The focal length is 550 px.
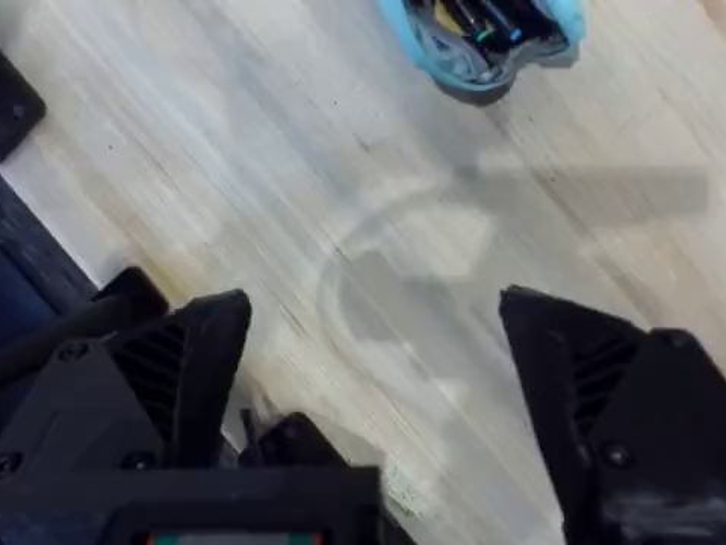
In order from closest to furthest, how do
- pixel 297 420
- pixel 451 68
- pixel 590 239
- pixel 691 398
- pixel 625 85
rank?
pixel 691 398 → pixel 451 68 → pixel 625 85 → pixel 590 239 → pixel 297 420

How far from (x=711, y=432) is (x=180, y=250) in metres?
0.385

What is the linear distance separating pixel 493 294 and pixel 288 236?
15.4cm

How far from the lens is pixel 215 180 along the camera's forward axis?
40.8 cm

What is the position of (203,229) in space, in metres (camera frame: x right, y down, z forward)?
(-0.120, -0.033, 0.418)

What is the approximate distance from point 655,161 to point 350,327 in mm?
235

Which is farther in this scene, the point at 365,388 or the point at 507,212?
the point at 365,388

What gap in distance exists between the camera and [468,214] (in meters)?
0.380

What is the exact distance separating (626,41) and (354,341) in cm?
27.0

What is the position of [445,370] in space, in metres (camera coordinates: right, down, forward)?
(0.061, 0.072, 0.407)

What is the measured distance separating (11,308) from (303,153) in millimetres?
1373

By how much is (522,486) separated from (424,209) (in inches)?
8.70

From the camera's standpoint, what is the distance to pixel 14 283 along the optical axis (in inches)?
56.12

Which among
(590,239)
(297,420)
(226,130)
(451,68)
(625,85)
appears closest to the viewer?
(451,68)

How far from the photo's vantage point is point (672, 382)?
0.378ft

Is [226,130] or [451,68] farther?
[226,130]

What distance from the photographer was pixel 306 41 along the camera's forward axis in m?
0.375

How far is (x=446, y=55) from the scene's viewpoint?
30.4 cm

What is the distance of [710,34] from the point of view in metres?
0.329

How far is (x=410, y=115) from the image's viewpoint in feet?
1.222

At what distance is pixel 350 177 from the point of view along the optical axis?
38.9 centimetres

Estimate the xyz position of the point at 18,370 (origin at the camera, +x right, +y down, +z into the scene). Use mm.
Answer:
(-197, 56, 320)

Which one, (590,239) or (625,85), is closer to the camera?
(625,85)
